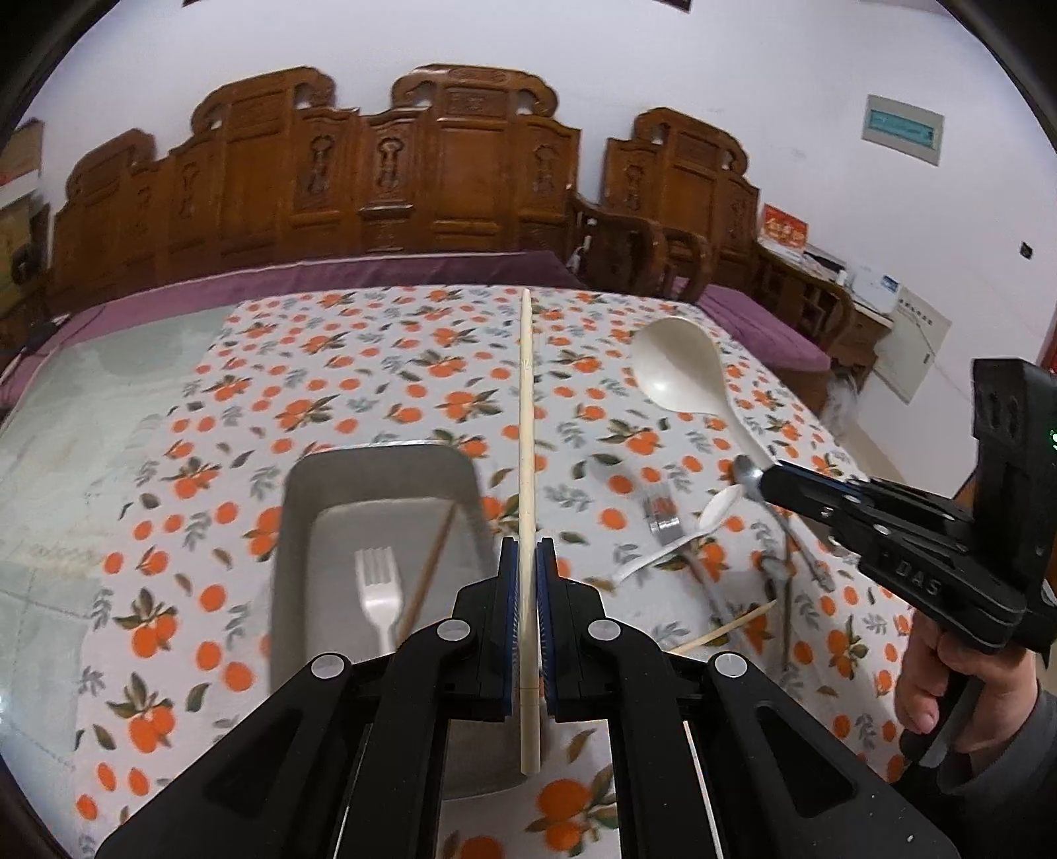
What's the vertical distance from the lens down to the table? 23.5 centimetres
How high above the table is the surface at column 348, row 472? 3.4 centimetres
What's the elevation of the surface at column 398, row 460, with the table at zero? 4.2 centimetres
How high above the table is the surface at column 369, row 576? 2.0 centimetres
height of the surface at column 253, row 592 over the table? 0.0 centimetres
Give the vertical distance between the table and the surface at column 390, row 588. 1.5 centimetres
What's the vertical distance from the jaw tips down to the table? 12.3 centimetres
